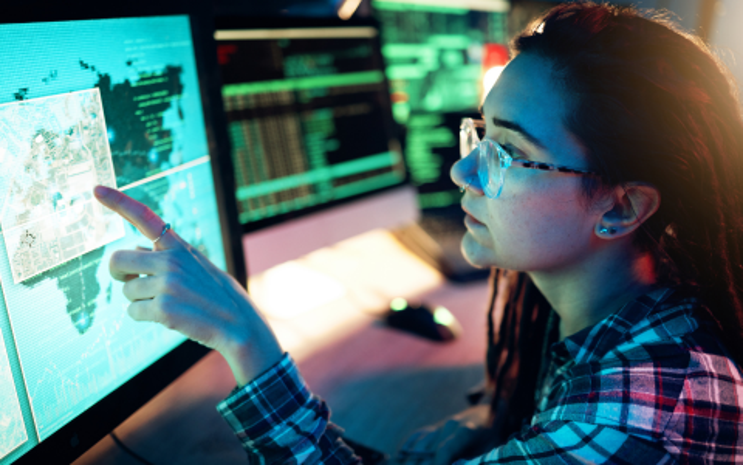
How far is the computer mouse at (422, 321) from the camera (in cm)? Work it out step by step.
Edge pixels: (390, 308), (461, 330)
Actual size: about 14.2 cm
Apparent size = sqrt((461 - 390)^2 + (330 - 308)^2) = 74 px
Focal length: about 500 px
Depth = focal length * actual size / apparent size = 500 * 14.2 / 74 = 95.9 cm
